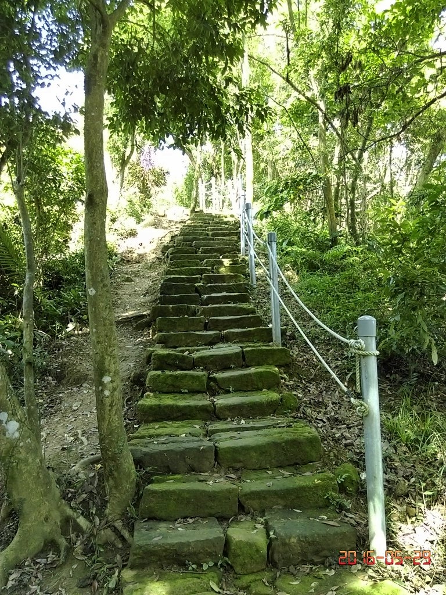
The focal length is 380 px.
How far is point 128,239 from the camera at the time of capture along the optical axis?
9.79 meters

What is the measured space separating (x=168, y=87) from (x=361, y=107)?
12.9 feet

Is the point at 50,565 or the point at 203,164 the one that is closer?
the point at 50,565

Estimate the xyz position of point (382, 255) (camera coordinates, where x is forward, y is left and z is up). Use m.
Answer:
(3.59, -1.51, 0.40)

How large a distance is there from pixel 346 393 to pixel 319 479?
840 mm

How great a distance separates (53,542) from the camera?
2.44m

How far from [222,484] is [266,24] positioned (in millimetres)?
3827

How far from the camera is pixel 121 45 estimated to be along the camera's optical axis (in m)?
3.63

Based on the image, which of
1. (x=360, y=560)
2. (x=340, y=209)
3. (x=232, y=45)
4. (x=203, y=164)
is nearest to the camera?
(x=360, y=560)

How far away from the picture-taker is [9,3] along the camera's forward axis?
2.99 meters

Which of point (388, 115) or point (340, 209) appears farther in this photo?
point (340, 209)

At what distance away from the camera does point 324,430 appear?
320 cm

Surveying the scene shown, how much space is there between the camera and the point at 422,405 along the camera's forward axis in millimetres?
3443

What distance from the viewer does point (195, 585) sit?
2090 millimetres

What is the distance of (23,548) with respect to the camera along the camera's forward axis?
233 cm

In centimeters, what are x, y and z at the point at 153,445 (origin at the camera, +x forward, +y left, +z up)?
(285, 52, -111)

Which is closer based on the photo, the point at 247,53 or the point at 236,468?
the point at 236,468

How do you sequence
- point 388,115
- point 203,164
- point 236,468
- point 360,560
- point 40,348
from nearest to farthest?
point 360,560 → point 236,468 → point 40,348 → point 388,115 → point 203,164

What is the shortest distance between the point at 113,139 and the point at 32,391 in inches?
479

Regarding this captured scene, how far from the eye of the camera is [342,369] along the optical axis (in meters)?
4.02

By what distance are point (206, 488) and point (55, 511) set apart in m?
1.00

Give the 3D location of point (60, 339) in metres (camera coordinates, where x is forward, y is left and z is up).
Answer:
(5.18, 2.21, -0.57)

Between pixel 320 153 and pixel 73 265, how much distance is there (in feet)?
16.9
